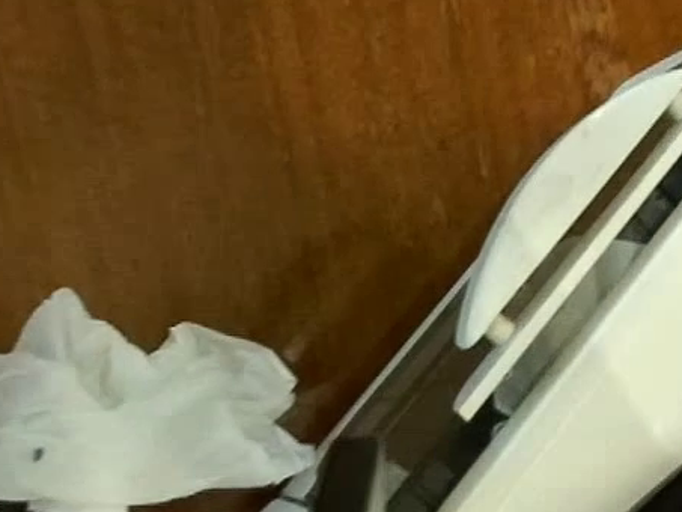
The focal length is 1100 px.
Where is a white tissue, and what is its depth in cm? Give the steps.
Location: (89, 428)
Edge pixels: (82, 303), (141, 503)
Size in pixels = √((141 - 82)² + (503 - 303)²) = 209 px
Physical size ≈ 9.5 cm
Depth = focal length · physical size / size in pixels = 1100 · 9.5 / 209 = 50.0 cm
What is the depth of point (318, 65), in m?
0.568
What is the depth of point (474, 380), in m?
0.389
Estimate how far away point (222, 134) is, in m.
0.547
